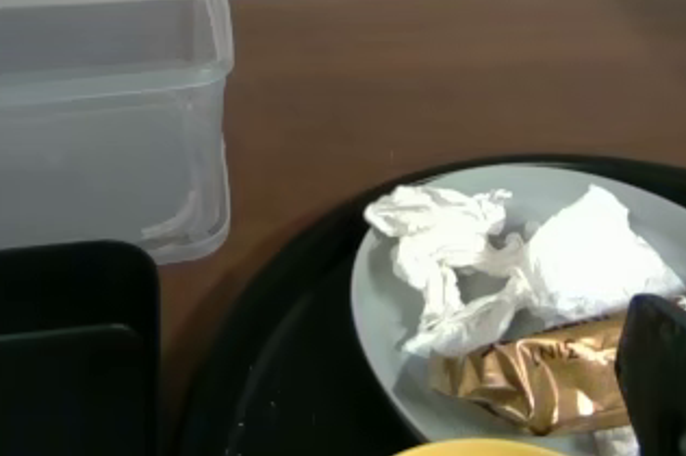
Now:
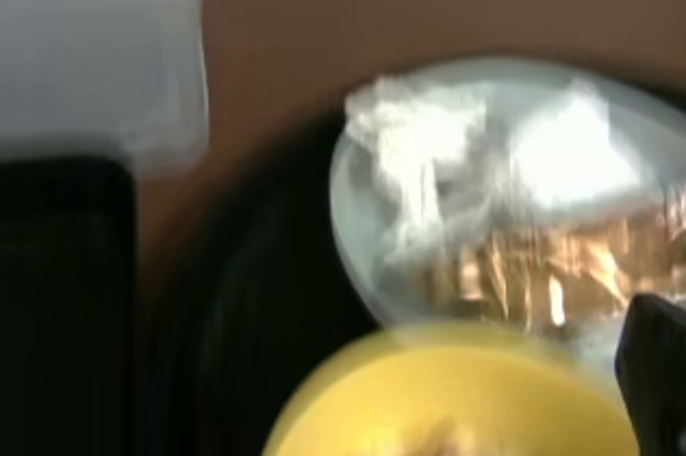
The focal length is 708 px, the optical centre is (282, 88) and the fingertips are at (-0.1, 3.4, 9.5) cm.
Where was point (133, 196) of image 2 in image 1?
[155, 285]
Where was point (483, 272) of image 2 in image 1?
[506, 360]
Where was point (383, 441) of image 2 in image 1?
out of view
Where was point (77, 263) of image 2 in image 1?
[99, 356]
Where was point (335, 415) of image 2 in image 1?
out of view
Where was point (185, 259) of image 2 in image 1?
[208, 354]
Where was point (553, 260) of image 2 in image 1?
[577, 346]
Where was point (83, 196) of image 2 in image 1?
[105, 284]
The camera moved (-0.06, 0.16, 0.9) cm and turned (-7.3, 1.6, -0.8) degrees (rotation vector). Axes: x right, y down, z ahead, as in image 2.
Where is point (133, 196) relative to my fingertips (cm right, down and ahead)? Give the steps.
In image 1: (155, 285)
Lens distortion: small
Without the rotation = (155, 285) rotated by (7.3, -1.6, 0.8) degrees = (136, 190)
Disparity in y = 190 − 196 = -6 px, too small to triangulate
Depth ≈ 28.2 cm
Right of the camera = (x − centre x) × depth / focal length = (133 − 282) × 28.2 / 708 = -5.9 cm
Down from the camera = (y − centre y) × depth / focal length = (196 − 88) × 28.2 / 708 = 4.3 cm
From the fingertips = (right, down, depth) − fingertips = (-5.9, 4.3, 28.2) − (-0.1, 3.4, 9.5) = (-5.8, 0.9, 18.7) cm
Between the fingers? no
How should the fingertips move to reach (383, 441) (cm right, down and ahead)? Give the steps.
In image 1: out of view, so can't triangulate
Depth ≈ 21.7 cm
Right of the camera = (x − centre x) × depth / focal length = (383 − 282) × 21.7 / 708 = 3.1 cm
Down from the camera = (y − centre y) × depth / focal length = (441 − 88) × 21.7 / 708 = 10.8 cm
From the fingertips = (right, down, depth) − fingertips = (3.1, 10.8, 21.7) − (-0.1, 3.4, 9.5) = (3.2, 7.4, 12.2) cm
Between the fingers? no
